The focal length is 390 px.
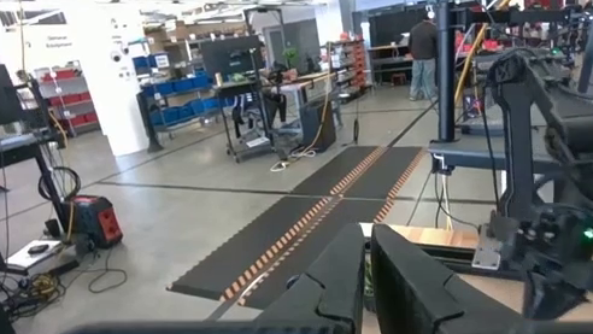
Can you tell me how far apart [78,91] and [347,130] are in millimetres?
4005

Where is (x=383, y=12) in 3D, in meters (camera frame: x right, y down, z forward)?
(1.385, -2.430, 6.078)

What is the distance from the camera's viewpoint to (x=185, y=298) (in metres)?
2.484

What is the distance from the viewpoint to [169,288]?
262.4 cm

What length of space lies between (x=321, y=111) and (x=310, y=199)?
1.812 m

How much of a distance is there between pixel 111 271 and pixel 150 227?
717mm

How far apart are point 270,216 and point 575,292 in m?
3.082

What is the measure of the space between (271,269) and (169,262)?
858 millimetres

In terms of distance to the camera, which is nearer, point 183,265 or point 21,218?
point 183,265

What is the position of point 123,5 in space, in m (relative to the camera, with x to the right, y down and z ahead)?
(-2.461, -2.314, 5.841)

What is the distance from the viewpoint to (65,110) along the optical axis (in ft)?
19.829

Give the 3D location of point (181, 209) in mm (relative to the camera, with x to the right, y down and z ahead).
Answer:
(-1120, 417, 3949)

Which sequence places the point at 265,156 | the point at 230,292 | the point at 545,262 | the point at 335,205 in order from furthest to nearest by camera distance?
the point at 265,156, the point at 335,205, the point at 230,292, the point at 545,262

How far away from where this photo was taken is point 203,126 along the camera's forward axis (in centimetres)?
685.5

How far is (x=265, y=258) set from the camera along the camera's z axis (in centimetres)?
274.6

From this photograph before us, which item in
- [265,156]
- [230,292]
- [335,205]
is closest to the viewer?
[230,292]

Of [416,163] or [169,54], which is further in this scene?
[169,54]

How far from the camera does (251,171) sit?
469.5cm

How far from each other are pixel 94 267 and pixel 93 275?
13.3cm

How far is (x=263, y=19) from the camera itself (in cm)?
626.0

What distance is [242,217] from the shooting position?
11.583 ft

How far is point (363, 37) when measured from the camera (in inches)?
247.22

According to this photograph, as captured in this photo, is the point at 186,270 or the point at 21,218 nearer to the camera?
the point at 186,270
